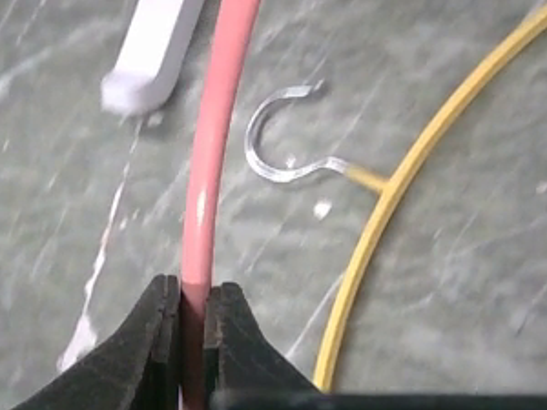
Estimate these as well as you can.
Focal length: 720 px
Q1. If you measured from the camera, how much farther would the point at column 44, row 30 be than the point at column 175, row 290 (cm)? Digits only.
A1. 31.1

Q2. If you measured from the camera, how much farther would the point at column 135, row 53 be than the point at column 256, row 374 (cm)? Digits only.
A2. 29.4

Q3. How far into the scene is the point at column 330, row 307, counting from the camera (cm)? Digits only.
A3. 33.4

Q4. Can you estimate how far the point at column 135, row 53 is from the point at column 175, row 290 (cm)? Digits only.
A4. 27.8

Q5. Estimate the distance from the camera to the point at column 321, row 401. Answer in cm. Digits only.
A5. 3.6

